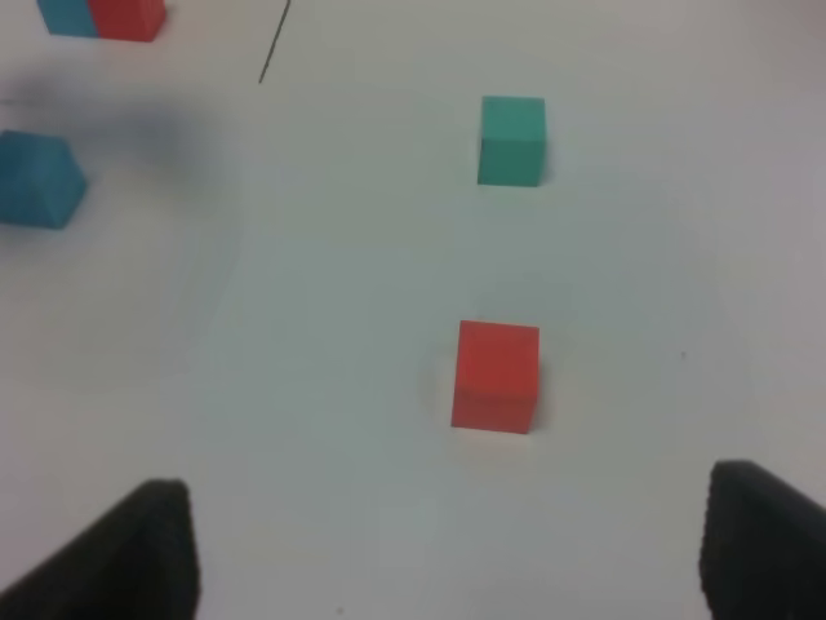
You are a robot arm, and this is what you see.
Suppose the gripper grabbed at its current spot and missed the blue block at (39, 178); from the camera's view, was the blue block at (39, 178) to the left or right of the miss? Left
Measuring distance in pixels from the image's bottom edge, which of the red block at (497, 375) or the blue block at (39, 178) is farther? The blue block
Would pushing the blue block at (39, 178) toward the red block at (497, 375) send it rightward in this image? Yes
